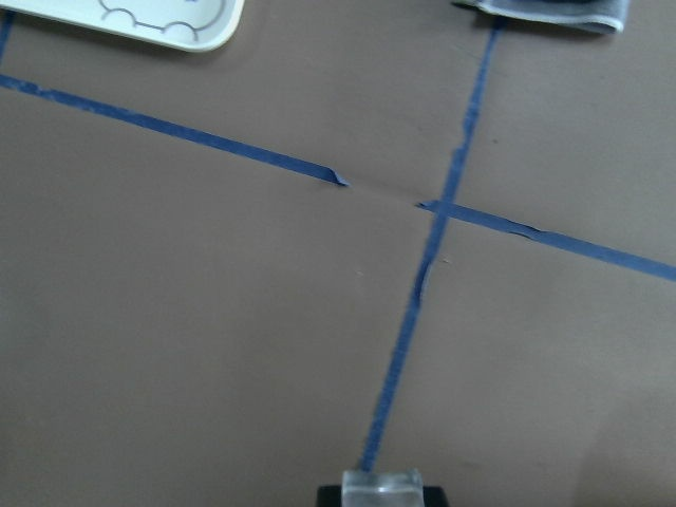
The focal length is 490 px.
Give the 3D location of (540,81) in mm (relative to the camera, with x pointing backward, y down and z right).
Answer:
(-357, -124, 147)

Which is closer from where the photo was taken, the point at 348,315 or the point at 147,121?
the point at 348,315

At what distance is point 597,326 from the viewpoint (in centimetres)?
34.2

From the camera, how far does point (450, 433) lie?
13.81 inches

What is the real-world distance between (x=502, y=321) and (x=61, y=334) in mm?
344

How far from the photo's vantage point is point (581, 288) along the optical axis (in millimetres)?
345

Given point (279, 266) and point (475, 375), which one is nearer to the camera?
point (475, 375)

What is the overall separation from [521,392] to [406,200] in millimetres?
160

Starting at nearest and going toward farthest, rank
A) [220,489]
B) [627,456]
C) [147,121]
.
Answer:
[627,456]
[220,489]
[147,121]

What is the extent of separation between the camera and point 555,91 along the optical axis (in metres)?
0.355

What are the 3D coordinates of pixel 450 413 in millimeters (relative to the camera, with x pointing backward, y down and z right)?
(-352, 116, 80)

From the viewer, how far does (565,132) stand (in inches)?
13.87

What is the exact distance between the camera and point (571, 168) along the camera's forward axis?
35.0 cm

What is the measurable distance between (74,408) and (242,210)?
0.680 feet

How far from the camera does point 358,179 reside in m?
0.370

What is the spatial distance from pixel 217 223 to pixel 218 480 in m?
0.196

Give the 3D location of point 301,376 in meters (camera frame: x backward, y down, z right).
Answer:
(-0.367, 0.094, -0.028)

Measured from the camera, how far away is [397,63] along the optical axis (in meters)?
0.371

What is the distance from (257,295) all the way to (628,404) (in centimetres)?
27.6

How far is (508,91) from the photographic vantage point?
14.14 inches

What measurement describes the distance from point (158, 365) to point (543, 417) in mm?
288

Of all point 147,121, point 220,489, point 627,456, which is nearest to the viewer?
point 627,456
